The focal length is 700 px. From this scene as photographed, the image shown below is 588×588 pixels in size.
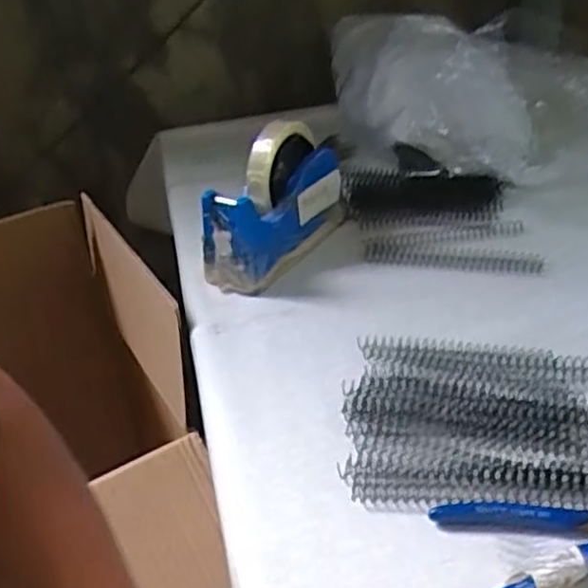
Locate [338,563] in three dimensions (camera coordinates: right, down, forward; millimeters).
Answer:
(25, 151, 391)

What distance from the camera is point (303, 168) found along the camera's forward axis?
0.643m

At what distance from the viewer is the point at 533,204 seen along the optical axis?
2.301 ft

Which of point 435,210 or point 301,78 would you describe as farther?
point 301,78

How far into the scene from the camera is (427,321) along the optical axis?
553 mm

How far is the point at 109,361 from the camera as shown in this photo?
945mm

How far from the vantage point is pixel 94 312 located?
87.6cm

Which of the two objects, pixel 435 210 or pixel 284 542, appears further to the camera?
pixel 435 210

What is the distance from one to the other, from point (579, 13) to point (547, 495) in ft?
3.045

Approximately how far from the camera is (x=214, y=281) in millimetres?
629

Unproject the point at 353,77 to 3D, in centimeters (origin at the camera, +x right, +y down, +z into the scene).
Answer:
(7.0, -25.6, 82.8)

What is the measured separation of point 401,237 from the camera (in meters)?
0.674

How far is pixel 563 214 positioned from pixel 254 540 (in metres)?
0.451

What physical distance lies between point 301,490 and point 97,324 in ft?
1.745

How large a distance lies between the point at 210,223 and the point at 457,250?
0.230 m

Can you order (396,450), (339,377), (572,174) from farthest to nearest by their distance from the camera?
(572,174) → (339,377) → (396,450)

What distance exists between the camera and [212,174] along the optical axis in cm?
85.0

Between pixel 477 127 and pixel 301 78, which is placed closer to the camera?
pixel 477 127

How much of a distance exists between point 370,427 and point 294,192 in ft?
0.836

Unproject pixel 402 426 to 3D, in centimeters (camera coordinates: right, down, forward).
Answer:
(7.4, 9.0, 47.5)

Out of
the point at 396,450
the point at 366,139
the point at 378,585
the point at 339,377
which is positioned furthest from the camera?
the point at 366,139

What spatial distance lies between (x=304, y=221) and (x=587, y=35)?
2.442 feet

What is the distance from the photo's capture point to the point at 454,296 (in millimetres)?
580
